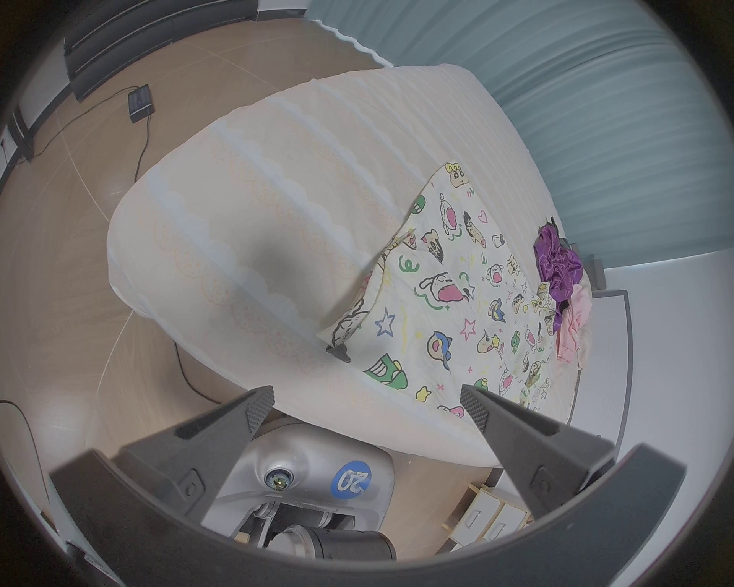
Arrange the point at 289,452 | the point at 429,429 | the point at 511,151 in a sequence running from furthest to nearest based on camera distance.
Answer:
the point at 511,151, the point at 289,452, the point at 429,429

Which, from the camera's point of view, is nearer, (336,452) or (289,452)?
(289,452)

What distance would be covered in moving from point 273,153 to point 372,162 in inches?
4.26

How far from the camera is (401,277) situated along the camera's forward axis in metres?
0.17

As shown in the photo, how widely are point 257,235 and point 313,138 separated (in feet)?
0.40

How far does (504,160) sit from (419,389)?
0.67 meters

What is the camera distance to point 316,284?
153 millimetres

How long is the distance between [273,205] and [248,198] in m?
0.02

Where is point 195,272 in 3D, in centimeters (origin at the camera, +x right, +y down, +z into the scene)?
(-11.9, -1.5, 11.1)

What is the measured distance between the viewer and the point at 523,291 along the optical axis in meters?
0.36

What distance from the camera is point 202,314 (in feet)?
0.37

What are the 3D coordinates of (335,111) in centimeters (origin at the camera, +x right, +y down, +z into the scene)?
(-3.7, -21.9, 18.4)

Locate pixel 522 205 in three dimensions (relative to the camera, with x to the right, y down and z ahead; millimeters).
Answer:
(461, -259, 458)

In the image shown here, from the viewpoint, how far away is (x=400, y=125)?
0.24m

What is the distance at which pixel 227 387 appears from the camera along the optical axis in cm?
43.2

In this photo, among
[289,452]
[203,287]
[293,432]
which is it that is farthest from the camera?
[293,432]

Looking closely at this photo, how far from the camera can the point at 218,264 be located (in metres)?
0.12

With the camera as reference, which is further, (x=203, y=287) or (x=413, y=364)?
(x=413, y=364)

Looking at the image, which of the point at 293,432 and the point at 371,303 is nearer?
the point at 371,303

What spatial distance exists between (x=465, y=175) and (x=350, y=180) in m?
0.21

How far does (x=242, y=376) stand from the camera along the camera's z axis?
0.13m

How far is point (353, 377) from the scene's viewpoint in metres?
0.16

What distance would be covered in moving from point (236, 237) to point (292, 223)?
0.147ft
